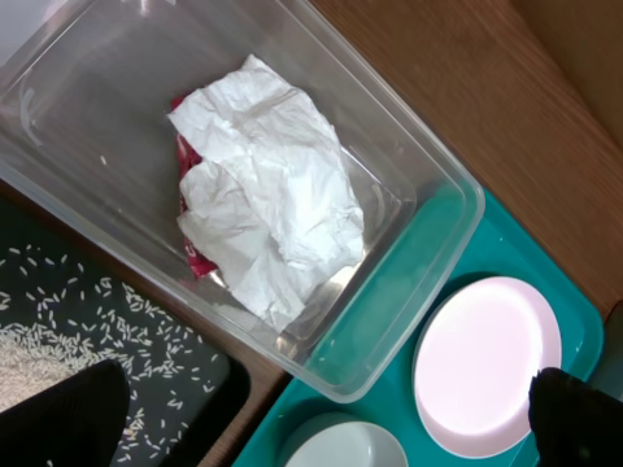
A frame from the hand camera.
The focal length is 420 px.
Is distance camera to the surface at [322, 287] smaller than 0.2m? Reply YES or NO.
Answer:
NO
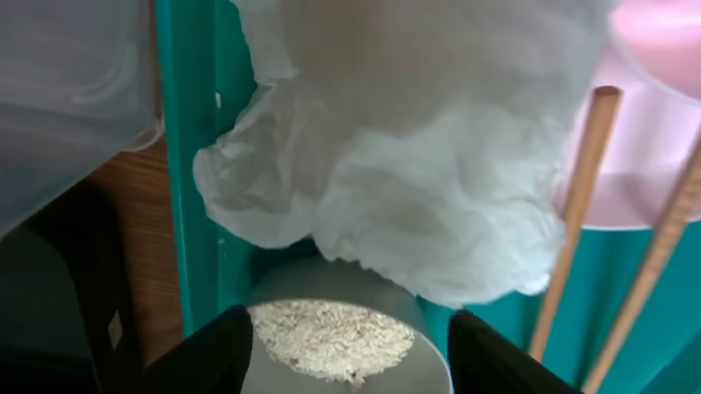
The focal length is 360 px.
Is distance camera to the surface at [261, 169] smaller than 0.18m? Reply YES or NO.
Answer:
YES
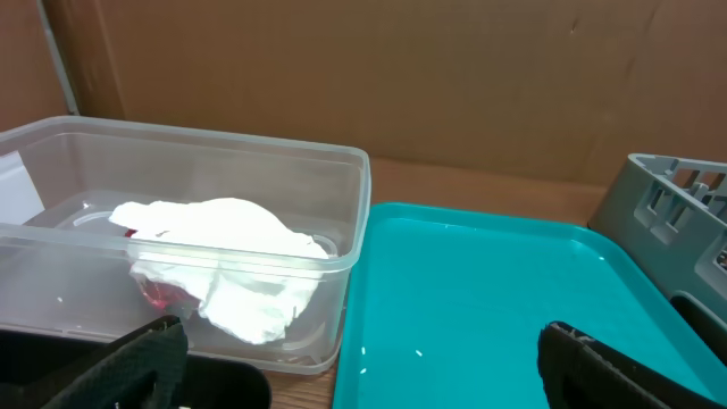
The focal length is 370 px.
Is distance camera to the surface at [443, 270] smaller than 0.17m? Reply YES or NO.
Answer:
NO
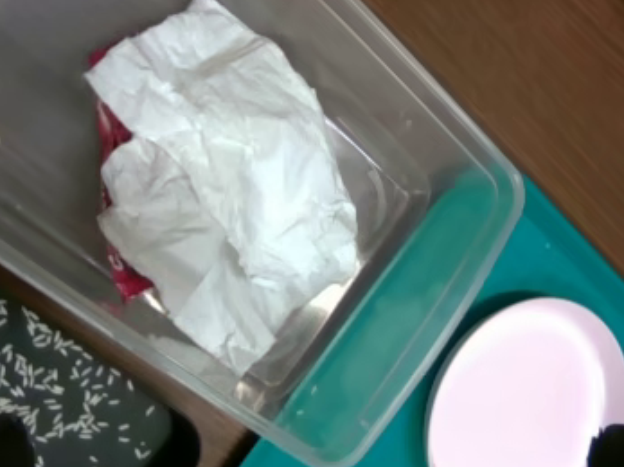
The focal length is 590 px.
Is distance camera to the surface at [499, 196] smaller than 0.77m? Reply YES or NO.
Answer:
YES
